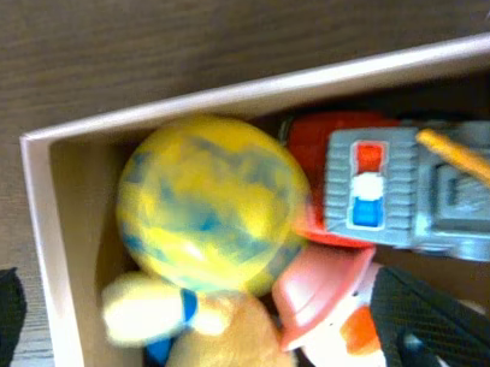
Question: In the real world, how wide is the yellow ball, in cm?
Answer: roughly 7.2 centimetres

Question: From where this photo was taken, how far away is the yellow ball, in cm?
Answer: roughly 13.7 centimetres

